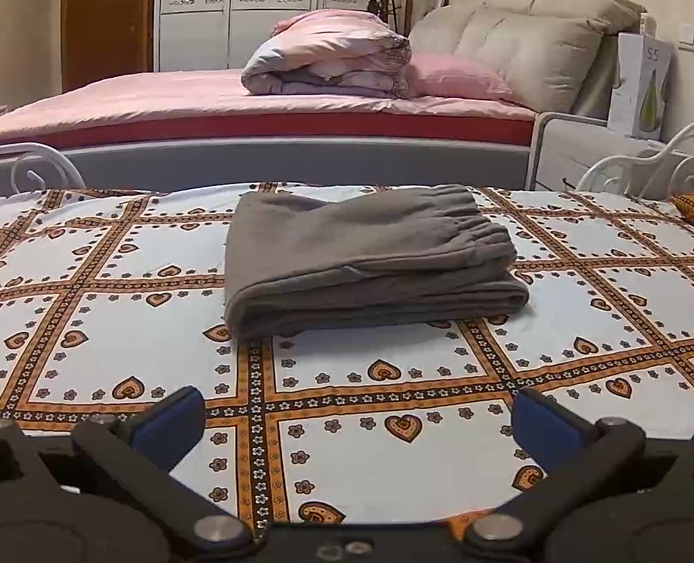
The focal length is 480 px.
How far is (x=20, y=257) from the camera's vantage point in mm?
515

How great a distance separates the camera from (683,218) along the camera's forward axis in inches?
33.03

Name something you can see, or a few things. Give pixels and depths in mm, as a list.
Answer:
- patterned bedsheet [53,308]: 413 mm
- grey pants [371,259]: 392 mm

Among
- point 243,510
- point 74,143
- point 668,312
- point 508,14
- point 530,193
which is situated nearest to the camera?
point 243,510

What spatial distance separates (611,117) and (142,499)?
63.87 inches

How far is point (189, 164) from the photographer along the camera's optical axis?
1.23m

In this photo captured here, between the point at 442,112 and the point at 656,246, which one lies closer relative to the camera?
the point at 656,246

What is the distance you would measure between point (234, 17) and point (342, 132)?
2856mm

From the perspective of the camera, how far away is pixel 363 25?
1442 millimetres

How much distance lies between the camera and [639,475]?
80 mm

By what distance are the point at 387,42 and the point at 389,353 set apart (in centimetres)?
123.2

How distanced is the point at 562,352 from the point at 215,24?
3.92 meters

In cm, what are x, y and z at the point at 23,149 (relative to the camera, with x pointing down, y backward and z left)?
(-24.1, -69.9, 59.7)

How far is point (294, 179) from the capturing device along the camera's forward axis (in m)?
1.29

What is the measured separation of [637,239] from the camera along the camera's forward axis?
2.191 ft

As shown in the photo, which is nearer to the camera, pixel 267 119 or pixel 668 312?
pixel 668 312

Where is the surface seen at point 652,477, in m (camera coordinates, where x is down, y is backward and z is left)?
(0.042, -0.078, -0.064)

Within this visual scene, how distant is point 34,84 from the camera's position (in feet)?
10.70
